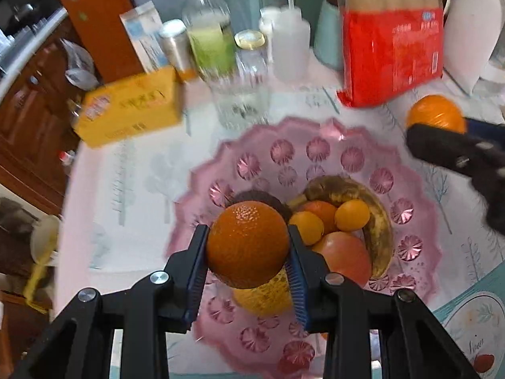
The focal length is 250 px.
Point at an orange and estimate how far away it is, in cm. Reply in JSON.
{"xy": [247, 242], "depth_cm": 9.4}
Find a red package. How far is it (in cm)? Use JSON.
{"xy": [391, 20], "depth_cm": 25.5}
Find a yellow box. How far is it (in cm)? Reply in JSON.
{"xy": [132, 105], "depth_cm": 35.0}
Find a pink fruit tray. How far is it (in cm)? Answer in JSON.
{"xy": [276, 160], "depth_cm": 28.7}
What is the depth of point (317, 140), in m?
0.278
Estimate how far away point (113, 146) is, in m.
0.375
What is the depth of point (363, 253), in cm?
19.8
